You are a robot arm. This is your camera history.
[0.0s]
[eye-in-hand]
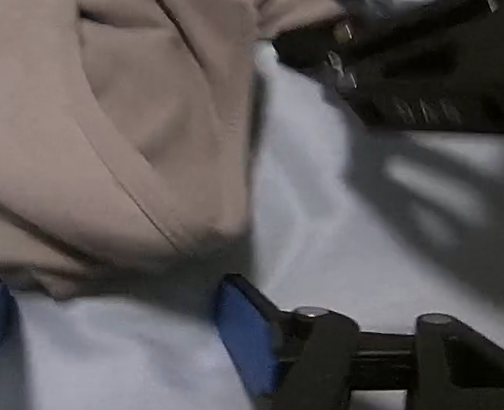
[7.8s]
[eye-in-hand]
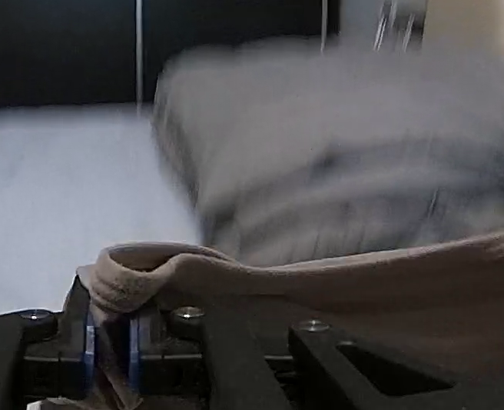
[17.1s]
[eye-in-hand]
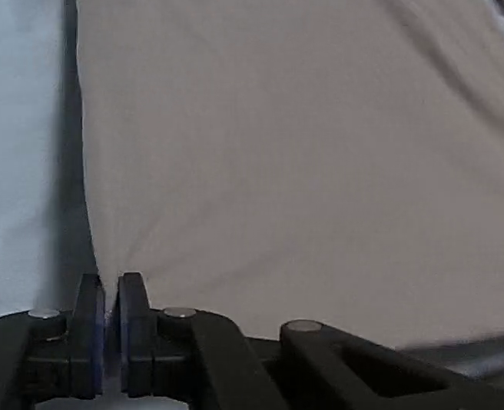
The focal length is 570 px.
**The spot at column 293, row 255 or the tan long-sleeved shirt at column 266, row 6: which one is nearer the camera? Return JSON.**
{"answer": "spot at column 293, row 255"}

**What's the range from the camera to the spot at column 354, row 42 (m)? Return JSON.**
{"answer_m": 0.35}

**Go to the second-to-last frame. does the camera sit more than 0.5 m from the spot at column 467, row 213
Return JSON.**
{"answer": true}

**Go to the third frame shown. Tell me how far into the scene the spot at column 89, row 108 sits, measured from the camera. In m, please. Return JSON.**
{"answer_m": 0.24}

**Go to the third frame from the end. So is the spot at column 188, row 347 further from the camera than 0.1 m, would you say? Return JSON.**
{"answer": true}

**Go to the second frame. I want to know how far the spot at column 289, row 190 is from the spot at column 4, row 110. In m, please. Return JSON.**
{"answer_m": 2.01}

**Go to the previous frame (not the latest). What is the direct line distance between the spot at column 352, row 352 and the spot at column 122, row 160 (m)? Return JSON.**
{"answer_m": 1.17}

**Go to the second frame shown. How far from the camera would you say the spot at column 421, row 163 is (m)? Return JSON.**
{"answer_m": 0.89}

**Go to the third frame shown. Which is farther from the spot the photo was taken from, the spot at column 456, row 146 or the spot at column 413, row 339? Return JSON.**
{"answer": "spot at column 456, row 146"}

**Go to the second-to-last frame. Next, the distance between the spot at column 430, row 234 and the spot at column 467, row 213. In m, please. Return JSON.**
{"answer_m": 0.10}

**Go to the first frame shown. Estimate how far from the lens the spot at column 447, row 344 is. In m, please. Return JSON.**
{"answer_m": 0.10}

